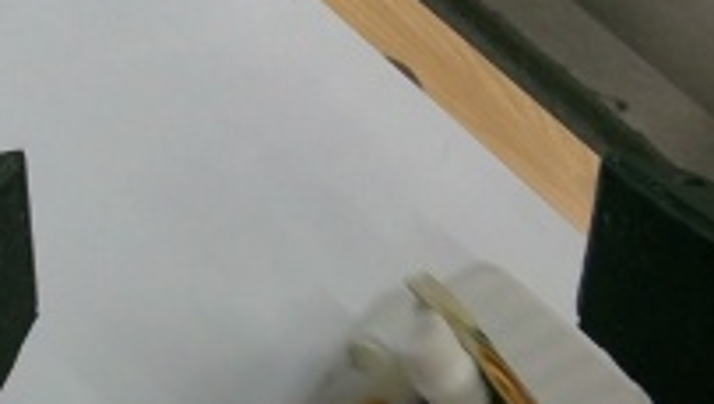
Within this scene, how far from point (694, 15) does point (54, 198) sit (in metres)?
1.781

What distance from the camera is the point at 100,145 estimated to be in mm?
374

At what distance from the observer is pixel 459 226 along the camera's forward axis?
45.3 centimetres

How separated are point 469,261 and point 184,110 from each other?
17.9 cm

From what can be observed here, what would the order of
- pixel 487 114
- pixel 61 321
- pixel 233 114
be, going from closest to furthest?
pixel 61 321 < pixel 233 114 < pixel 487 114

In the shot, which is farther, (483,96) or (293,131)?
(483,96)

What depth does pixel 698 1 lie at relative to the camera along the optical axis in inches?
73.37

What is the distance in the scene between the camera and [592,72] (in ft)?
5.186

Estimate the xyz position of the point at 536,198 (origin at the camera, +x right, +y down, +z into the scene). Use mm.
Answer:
(107, -3, 490)

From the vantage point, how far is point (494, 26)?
152.5 cm

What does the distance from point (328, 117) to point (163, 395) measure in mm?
188

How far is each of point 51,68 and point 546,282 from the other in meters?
0.302

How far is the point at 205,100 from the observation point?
0.415m

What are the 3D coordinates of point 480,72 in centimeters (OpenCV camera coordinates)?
(8.4, -9.2, 55.1)

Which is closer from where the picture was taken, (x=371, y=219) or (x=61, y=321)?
(x=61, y=321)

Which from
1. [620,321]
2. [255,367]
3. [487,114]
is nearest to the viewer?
[620,321]

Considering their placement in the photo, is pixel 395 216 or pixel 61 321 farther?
pixel 395 216

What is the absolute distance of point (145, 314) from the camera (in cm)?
34.8

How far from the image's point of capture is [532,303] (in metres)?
0.334

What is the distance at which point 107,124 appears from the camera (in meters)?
0.382

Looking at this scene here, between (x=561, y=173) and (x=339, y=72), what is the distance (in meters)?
0.173

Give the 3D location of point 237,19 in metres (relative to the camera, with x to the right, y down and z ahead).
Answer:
(-0.073, -0.110, 0.451)

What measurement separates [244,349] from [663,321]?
11.34 inches
